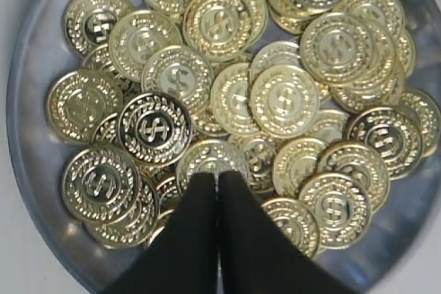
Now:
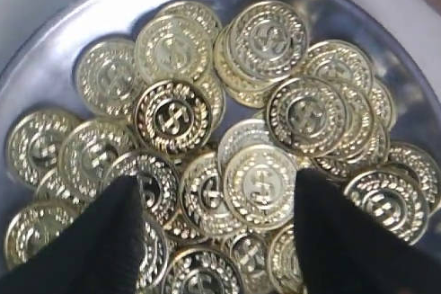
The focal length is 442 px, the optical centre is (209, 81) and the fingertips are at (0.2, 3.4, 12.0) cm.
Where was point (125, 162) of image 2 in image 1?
[168, 53]
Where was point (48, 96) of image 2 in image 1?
out of view
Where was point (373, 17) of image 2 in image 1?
out of view
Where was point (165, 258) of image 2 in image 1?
[187, 142]
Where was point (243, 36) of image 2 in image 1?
out of view
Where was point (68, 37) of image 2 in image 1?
out of view
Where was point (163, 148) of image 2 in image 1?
[205, 49]
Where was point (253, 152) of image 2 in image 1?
[283, 70]
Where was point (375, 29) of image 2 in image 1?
out of view
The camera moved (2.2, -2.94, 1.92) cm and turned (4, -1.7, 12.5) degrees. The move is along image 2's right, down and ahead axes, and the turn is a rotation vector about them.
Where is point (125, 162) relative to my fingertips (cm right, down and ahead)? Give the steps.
In image 1: (168, 53)
Lens distortion: small
Corrected for the turn = (168, 53) rotated by (-4, 1.7, -12.5) degrees = (179, 92)
Parallax in y = 92 − 162 = -70 px
Pixels from centre = 92 − 81 = 11 px
Depth = (focal length × move down − pixels from centre × move ahead) / parallax = (442 × (-2.94) − 11 × 1.92) / (-70) = (-1299.48 − 21.12) / (-70) = -1320.6 / (-70) = 18.9 cm
Right of the camera = (x − centre x) × depth / focal length = (125 − 209) × 18.9 / 442 = -3.6 cm
Down from the camera = (y − centre y) × depth / focal length = (162 − 81) × 18.9 / 442 = 3.5 cm
Offset = (right, down, depth) − fingertips = (-3.6, 3.5, 18.9) − (0.2, 3.4, 12.0) = (-3.8, 0.1, 6.9) cm
Would the fingertips close on that exact spot? no
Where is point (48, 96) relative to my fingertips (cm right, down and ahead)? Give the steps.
In image 1: out of view, so can't triangulate
Depth by eye ≈ 19.5 cm
Right of the camera = (x − centre x) × depth / focal length = (48 − 209) × 19.5 / 442 = -7.1 cm
Down from the camera = (y − centre y) × depth / focal length = (96 − 81) × 19.5 / 442 = 0.7 cm
Offset = (right, down, depth) − fingertips = (-7.1, 0.7, 19.5) − (0.2, 3.4, 12.0) = (-7.3, -2.7, 7.5) cm
Would the fingertips close on that exact spot? no
